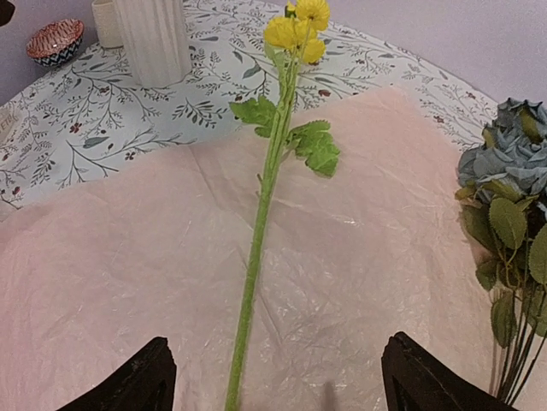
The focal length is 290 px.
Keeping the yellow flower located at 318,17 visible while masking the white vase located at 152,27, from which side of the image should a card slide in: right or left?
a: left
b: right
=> a
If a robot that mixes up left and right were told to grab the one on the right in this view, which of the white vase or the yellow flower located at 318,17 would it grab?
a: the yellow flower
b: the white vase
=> b
